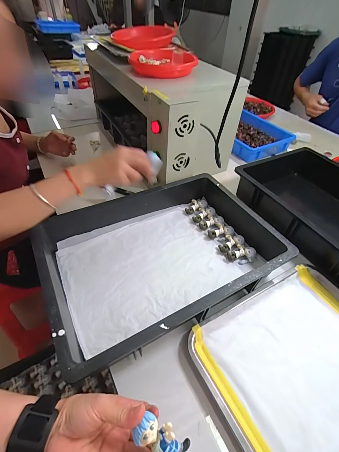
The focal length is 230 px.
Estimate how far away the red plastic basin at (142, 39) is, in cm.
81.1
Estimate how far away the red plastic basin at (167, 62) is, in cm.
63.7
